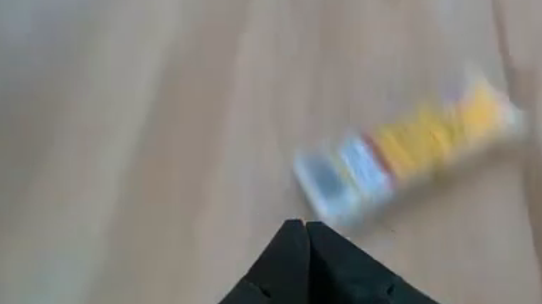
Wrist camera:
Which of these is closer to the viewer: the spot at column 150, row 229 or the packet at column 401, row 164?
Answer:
packet at column 401, row 164
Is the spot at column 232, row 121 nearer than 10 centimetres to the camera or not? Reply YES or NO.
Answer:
NO.
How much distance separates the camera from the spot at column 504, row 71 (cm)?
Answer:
23.1
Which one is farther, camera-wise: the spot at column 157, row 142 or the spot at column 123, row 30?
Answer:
spot at column 123, row 30
